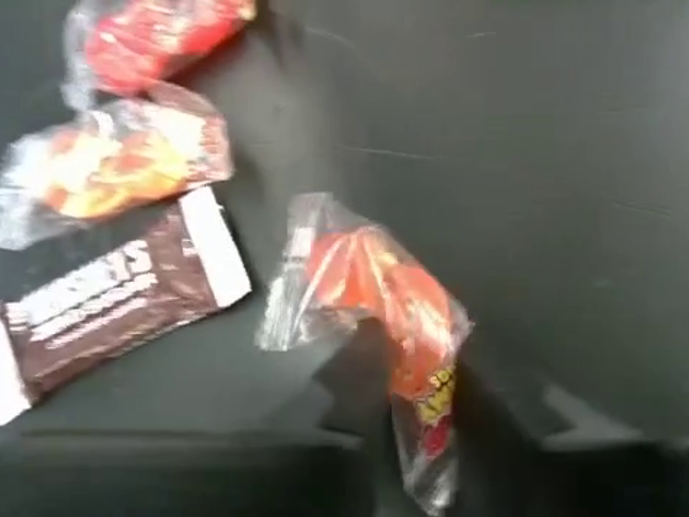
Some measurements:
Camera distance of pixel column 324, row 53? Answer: ~0.128 m
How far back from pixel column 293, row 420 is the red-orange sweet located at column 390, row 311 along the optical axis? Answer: ~0.034 m
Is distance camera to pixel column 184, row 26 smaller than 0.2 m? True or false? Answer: True
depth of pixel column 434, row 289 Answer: ~0.099 m
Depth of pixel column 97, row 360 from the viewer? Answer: ~0.120 m
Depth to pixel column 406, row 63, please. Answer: ~0.123 m
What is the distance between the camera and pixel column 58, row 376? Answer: ~0.122 m
